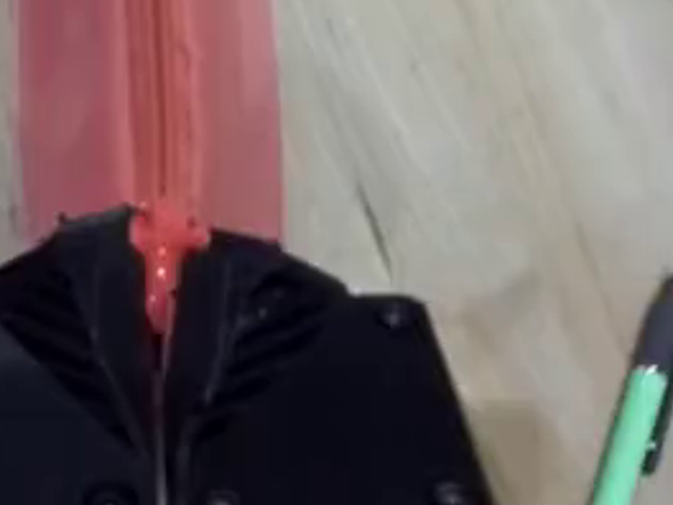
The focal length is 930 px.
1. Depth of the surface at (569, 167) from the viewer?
34.0 centimetres
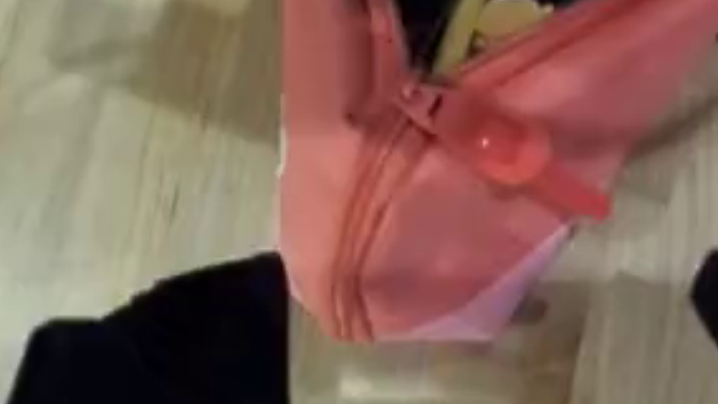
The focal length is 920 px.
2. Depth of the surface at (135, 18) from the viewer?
34.2 centimetres
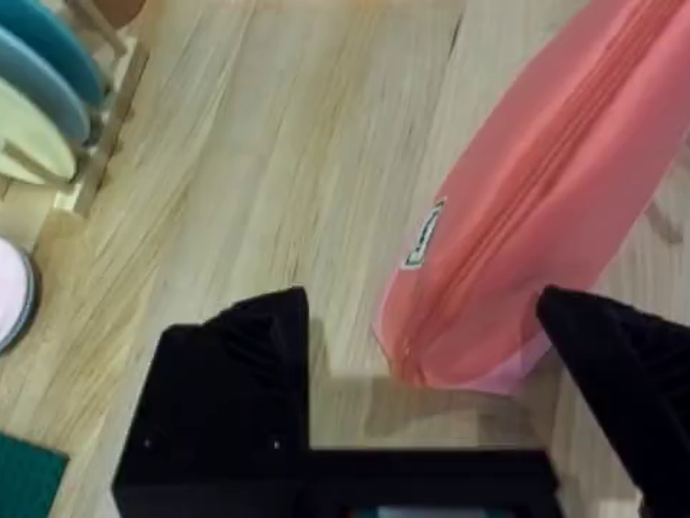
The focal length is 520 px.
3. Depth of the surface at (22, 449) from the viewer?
28.2 centimetres
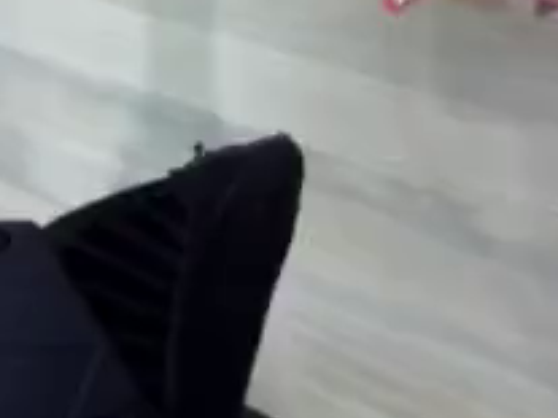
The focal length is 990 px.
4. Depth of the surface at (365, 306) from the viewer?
51.3 centimetres
